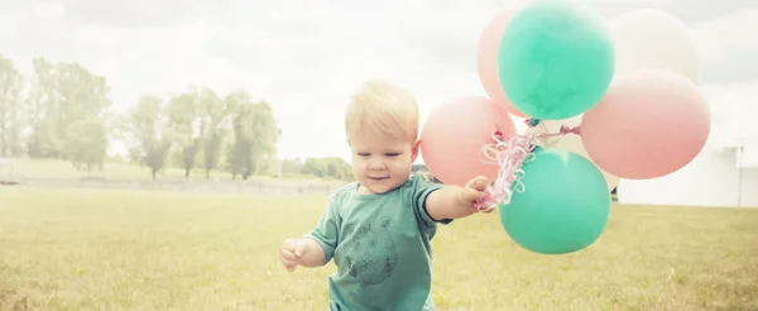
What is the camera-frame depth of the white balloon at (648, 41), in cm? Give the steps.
Edges: (615, 49), (696, 49)
Real span across the view ≈ 21.6 cm
Span in pixels = 696 - 615 = 81 px
Focal length ≈ 650 px
Depth = focal length * real span / span in pixels = 650 * 21.6 / 81 = 173.3 cm
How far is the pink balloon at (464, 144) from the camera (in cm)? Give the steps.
Edges: (421, 134), (515, 134)
Real span across the view ≈ 23.9 cm
Span in pixels = 515 - 421 = 94 px
Depth = focal length * real span / span in pixels = 650 * 23.9 / 94 = 165.3 cm
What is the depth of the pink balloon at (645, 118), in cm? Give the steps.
Edges: (579, 126), (710, 126)
Real span across the view ≈ 30.7 cm
Span in pixels = 710 - 579 = 131 px
Depth = focal length * real span / span in pixels = 650 * 30.7 / 131 = 152.3 cm
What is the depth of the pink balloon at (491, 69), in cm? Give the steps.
Edges: (505, 9), (515, 116)
Real span across the view ≈ 27.8 cm
Span in pixels = sqrt((515 - 505)^2 + (116 - 9)^2) = 107 px
Depth = focal length * real span / span in pixels = 650 * 27.8 / 107 = 168.9 cm
